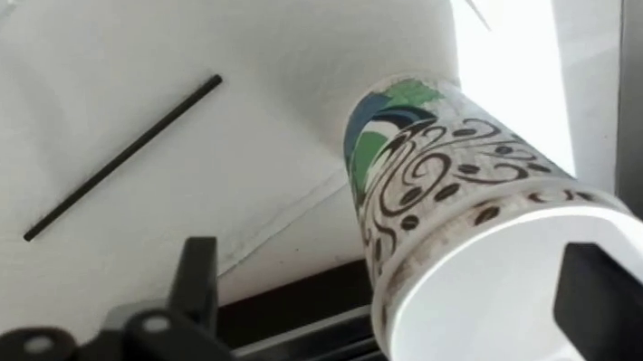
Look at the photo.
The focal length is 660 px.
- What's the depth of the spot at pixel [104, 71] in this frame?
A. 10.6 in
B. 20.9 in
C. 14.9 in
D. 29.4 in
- A
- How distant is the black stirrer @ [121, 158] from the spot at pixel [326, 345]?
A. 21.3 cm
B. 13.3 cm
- B
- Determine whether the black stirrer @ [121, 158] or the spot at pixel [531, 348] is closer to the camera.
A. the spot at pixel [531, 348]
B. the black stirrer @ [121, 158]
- A
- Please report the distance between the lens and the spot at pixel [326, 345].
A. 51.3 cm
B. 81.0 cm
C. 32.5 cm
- C
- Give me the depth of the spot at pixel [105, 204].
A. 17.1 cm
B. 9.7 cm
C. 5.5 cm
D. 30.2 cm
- D
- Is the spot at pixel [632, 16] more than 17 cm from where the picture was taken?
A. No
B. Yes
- B
